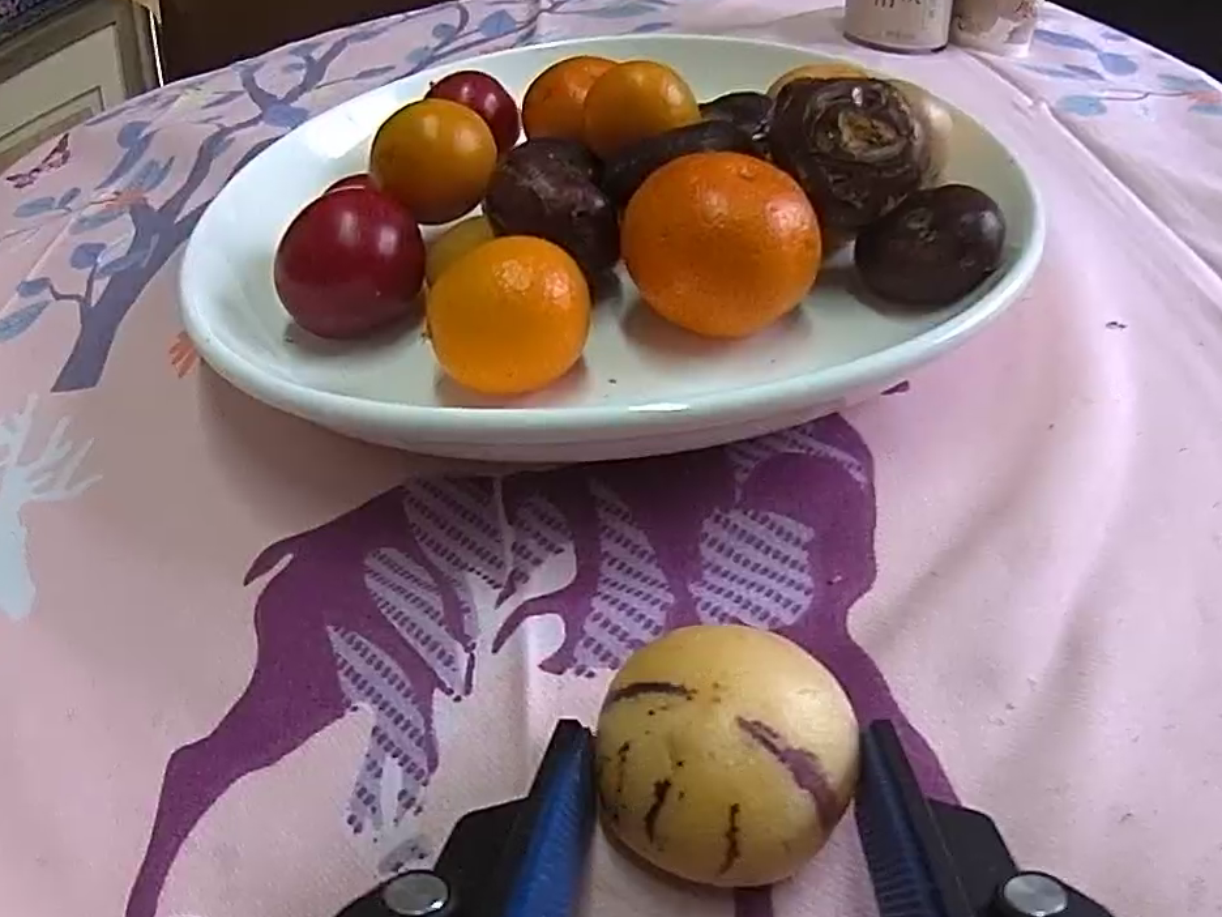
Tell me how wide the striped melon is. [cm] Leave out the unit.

3.7

